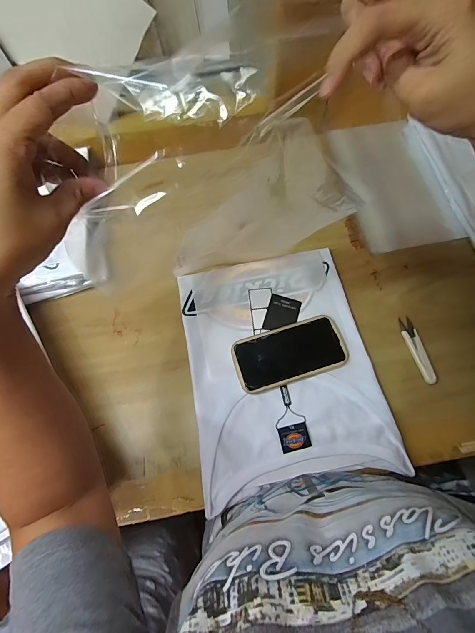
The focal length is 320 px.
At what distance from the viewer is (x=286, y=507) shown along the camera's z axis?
11.88 inches

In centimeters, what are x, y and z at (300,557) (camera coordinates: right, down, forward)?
(4.6, 17.4, 23.1)

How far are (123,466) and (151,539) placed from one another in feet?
2.110

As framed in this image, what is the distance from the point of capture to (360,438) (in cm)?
43.1

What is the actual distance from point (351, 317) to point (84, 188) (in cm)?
41.0

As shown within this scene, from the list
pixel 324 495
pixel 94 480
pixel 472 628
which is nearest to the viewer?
pixel 472 628

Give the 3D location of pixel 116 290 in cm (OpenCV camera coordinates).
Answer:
(-19.8, -4.3, 52.5)

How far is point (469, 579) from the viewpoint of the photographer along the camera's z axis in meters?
0.190

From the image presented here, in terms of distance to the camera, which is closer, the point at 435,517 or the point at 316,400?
the point at 435,517

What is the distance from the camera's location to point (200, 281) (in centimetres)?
51.8

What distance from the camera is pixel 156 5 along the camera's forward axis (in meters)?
0.467

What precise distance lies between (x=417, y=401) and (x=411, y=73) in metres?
0.418

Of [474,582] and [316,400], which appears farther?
[316,400]

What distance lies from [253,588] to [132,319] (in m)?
0.398

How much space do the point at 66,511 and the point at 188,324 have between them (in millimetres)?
290

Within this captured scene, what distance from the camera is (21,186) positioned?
0.535 ft

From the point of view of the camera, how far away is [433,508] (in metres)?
0.240

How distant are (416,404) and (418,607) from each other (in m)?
0.321

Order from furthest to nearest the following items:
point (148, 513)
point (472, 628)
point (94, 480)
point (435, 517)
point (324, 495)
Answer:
1. point (148, 513)
2. point (324, 495)
3. point (94, 480)
4. point (435, 517)
5. point (472, 628)

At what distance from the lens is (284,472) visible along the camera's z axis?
0.415 m

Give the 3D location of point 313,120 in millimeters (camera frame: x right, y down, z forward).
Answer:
(146, -375, 612)

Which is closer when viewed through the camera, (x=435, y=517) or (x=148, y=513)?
(x=435, y=517)

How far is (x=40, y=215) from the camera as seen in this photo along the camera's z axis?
0.571ft
